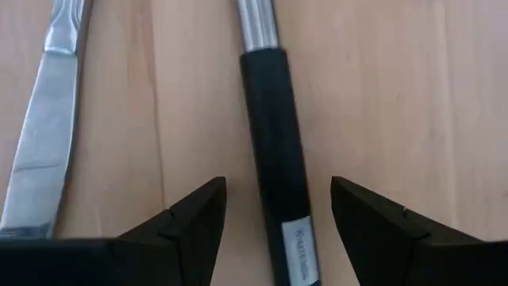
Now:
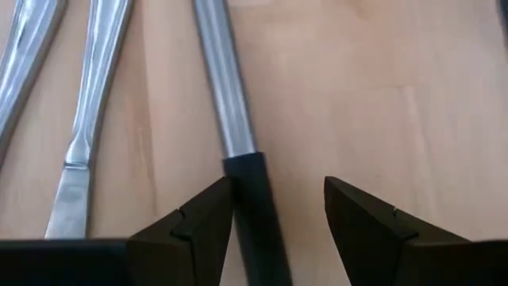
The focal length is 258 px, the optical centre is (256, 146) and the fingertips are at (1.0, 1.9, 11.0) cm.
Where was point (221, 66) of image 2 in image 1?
out of view
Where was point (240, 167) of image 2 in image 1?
[262, 66]
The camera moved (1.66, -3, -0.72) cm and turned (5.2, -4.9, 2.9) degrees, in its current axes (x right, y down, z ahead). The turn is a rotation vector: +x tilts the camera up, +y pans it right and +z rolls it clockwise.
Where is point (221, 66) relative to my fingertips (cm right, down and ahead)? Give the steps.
Same point in image 1: out of view, so can't triangulate
Depth: about 11.7 cm
Right of the camera = (x - centre x) * depth / focal length = (221 - 256) * 11.7 / 258 = -1.6 cm
Down from the camera = (y - centre y) * depth / focal length = (66 - 146) * 11.7 / 258 = -3.6 cm
From the fingertips = (right, down, depth) - fingertips = (-1.6, -3.6, 11.7) - (1.0, 1.9, 11.0) = (-2.6, -5.5, 0.7) cm
Is that point where the fingertips would close? no
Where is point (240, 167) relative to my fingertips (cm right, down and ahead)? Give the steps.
Same point in image 1: (262, 66)
Lens distortion: small
With the camera's turn undone = (262, 66) rotated by (-5.2, 4.9, -2.9) degrees = (280, 90)
Shift in y = 90 - 167 = -77 px
Pixels from centre = 90 - 146 = -56 px
Depth = (focal length * move down - pixels from centre * move ahead) / shift = (258 * (-3) - (-56) * (-0.72)) / (-77) = (-774 - 40.32) / (-77) = -814.32 / (-77) = 10.6 cm
Right of the camera = (x - centre x) * depth / focal length = (240 - 256) * 10.6 / 258 = -0.7 cm
Down from the camera = (y - centre y) * depth / focal length = (167 - 146) * 10.6 / 258 = 0.9 cm
From the fingertips = (right, down, depth) - fingertips = (-0.7, 0.9, 10.6) - (1.0, 1.9, 11.0) = (-1.7, -1.0, -0.4) cm
Is that point where the fingertips would close? maybe
